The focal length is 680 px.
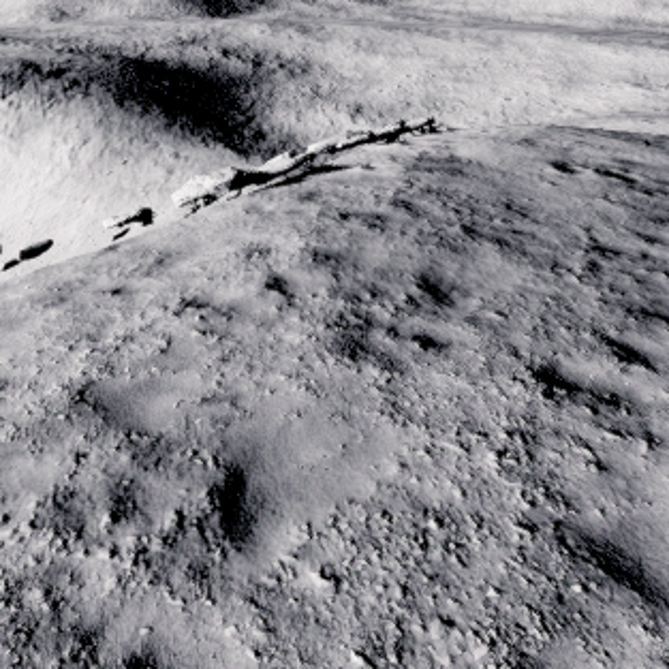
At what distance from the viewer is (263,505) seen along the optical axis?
498 centimetres

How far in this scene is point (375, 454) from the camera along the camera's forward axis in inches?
215

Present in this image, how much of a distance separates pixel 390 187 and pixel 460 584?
9.95 m

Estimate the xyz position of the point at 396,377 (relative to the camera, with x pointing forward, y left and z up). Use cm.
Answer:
(647, -60, -35)

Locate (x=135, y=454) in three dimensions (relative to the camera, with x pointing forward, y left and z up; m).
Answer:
(5.52, 1.47, -0.84)

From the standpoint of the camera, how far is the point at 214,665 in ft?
12.9

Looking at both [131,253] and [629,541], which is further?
[131,253]

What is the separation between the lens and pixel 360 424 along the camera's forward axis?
19.0 feet

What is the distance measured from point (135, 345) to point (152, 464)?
6.74 ft

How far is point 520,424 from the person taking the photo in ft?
18.9

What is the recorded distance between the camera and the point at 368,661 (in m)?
3.91

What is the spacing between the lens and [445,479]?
517cm

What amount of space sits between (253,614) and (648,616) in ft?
7.31

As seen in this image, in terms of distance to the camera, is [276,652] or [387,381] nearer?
[276,652]

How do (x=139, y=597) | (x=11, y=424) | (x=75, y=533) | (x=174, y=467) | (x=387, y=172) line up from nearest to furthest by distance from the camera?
(x=139, y=597) < (x=75, y=533) < (x=174, y=467) < (x=11, y=424) < (x=387, y=172)

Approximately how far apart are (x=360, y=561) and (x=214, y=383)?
2.46m

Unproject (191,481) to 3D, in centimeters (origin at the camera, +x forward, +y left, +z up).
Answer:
(522, 99, -99)

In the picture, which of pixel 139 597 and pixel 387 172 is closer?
pixel 139 597

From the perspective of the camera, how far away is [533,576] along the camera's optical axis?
14.3 ft

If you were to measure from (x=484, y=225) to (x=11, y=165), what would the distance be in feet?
214

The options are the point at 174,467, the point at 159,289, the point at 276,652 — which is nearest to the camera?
the point at 276,652

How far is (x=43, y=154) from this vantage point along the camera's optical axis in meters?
65.6

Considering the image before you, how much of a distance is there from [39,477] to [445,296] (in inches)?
184
